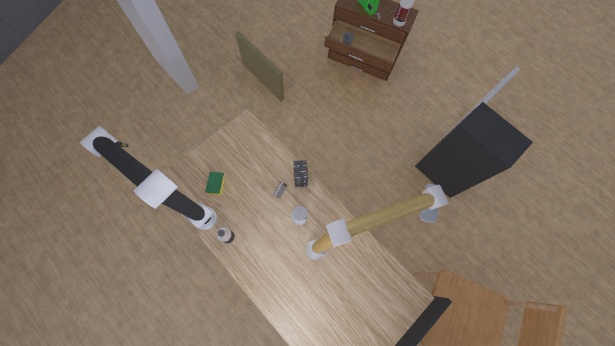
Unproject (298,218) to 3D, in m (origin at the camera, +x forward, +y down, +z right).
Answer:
(1.384, 0.208, -0.039)

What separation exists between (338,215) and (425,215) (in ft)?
1.481

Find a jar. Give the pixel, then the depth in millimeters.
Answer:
(299, 215), 1389 millimeters

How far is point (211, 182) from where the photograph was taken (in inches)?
59.47

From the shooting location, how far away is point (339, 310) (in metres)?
1.377

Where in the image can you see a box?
(280, 189)

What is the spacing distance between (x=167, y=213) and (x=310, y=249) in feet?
4.764

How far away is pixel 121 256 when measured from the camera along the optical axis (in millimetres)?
2194

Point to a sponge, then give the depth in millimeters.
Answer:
[215, 183], 1510 millimeters

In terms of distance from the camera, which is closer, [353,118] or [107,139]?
[107,139]

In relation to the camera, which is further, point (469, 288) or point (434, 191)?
point (469, 288)

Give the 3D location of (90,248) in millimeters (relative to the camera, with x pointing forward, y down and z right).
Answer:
(2204, 550, -1572)

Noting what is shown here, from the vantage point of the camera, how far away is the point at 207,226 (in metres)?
1.441

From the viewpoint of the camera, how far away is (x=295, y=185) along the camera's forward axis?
1523mm

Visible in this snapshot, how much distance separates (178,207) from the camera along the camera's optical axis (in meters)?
1.089

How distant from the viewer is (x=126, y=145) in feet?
4.607

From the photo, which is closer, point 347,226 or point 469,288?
point 347,226

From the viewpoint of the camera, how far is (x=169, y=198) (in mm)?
984

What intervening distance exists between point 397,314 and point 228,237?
0.841 metres

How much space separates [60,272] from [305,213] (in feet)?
6.428
